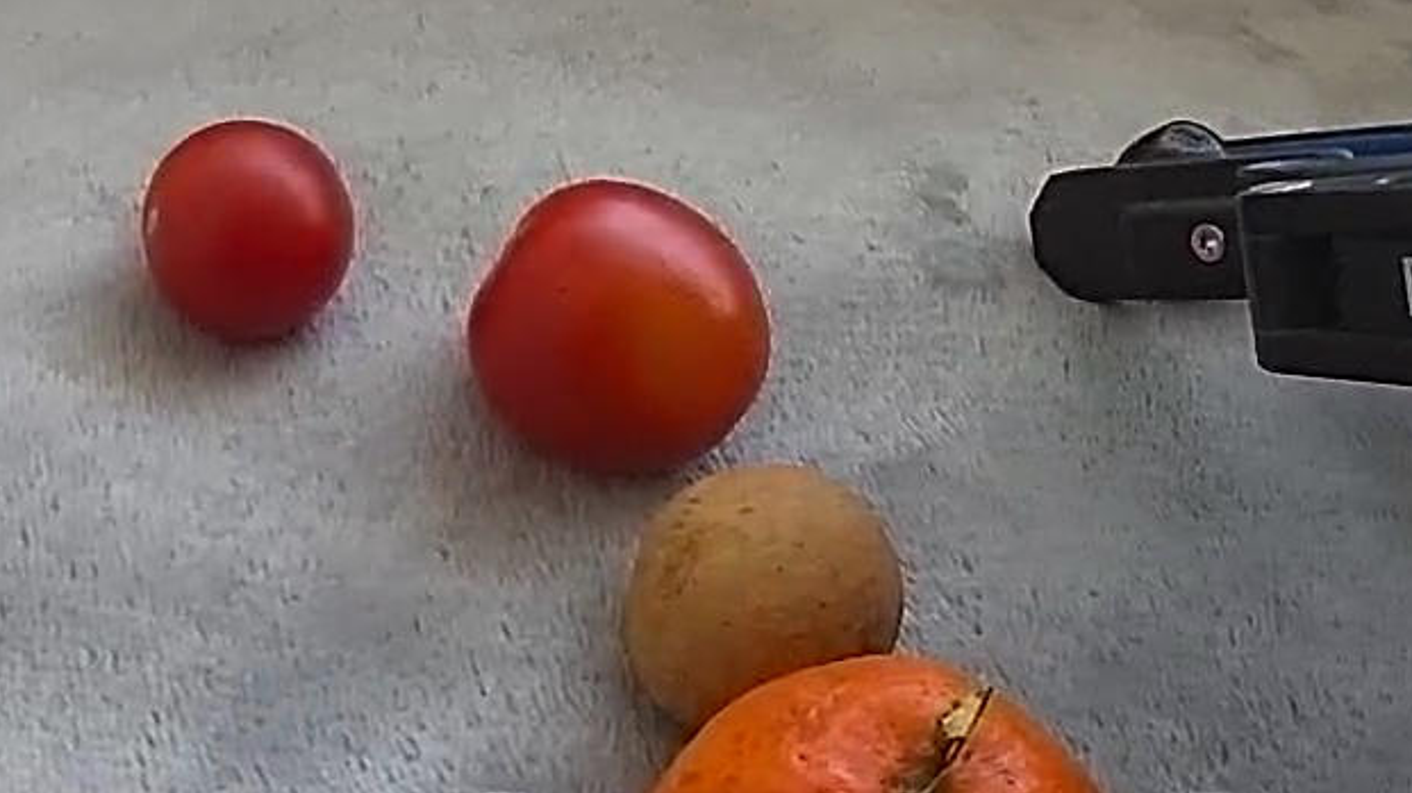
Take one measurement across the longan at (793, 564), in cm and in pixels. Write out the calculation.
Actual size: about 2.8 cm
Endpoints: (620, 638), (888, 525)
Size in the image = sqrt((888 - 620)^2 + (638 - 525)^2) = 291 px
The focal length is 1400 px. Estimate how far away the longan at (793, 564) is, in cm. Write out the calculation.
Depth = focal length * actual size / size in the image = 1400 * 2.8 / 291 = 13.5 cm
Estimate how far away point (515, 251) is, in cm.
14.4
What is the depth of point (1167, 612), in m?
0.165
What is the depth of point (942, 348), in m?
0.184
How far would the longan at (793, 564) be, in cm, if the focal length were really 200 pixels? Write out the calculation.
Depth = focal length * actual size / size in the image = 200 * 2.8 / 291 = 1.9 cm
